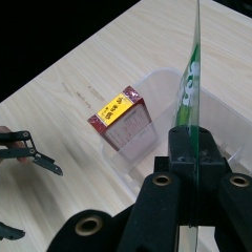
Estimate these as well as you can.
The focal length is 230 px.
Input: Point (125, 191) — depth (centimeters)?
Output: 33
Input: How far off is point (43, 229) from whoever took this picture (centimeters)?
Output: 35
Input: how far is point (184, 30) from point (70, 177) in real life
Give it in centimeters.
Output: 34
